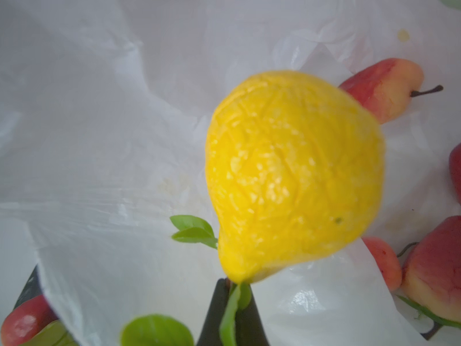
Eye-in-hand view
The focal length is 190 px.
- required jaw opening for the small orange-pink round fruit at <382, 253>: 0.7 in
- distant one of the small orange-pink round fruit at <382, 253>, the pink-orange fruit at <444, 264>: the small orange-pink round fruit
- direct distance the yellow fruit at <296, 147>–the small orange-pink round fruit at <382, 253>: 7.1 in
